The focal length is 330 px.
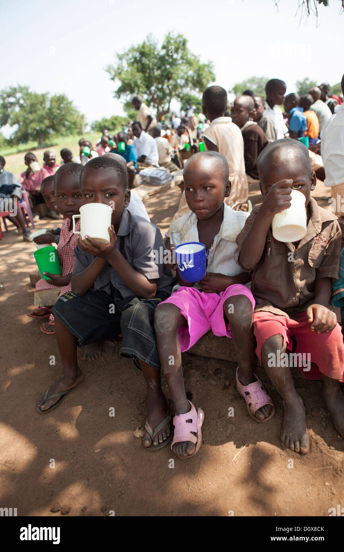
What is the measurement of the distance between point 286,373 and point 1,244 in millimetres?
5498

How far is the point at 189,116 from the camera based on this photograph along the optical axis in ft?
60.2

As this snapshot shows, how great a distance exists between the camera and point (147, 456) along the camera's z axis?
1746 mm

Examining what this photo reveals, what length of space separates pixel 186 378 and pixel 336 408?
0.88 meters

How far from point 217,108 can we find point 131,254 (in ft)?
8.70

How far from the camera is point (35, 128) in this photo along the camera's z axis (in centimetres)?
4178

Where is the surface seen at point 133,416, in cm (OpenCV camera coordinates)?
(-23, 84, 198)

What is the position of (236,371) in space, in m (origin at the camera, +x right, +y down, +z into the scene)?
(0.38, 0.56, 1.93)

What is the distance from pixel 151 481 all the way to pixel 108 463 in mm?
263

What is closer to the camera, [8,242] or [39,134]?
[8,242]

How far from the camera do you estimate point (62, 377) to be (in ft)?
7.13

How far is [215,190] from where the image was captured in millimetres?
2053

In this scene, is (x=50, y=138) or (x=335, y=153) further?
(x=50, y=138)

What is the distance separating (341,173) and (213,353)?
81.4 inches

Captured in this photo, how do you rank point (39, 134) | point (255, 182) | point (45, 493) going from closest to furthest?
point (45, 493) < point (255, 182) < point (39, 134)

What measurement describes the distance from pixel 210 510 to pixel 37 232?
7.47 ft

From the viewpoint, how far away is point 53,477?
1.72 m

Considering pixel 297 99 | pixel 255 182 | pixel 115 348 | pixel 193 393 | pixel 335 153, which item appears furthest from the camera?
pixel 297 99

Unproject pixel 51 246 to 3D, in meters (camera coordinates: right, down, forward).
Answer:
(-0.93, -0.22, 2.55)

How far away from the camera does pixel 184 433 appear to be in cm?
169

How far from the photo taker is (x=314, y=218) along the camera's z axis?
1802 millimetres

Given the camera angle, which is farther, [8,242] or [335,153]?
[8,242]
